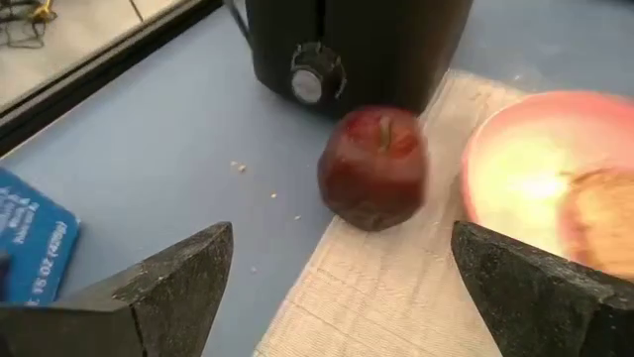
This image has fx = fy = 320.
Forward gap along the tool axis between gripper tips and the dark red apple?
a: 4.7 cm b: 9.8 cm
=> a: 4.7 cm
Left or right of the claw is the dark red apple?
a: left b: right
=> b: right
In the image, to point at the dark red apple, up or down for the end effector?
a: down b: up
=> b: up
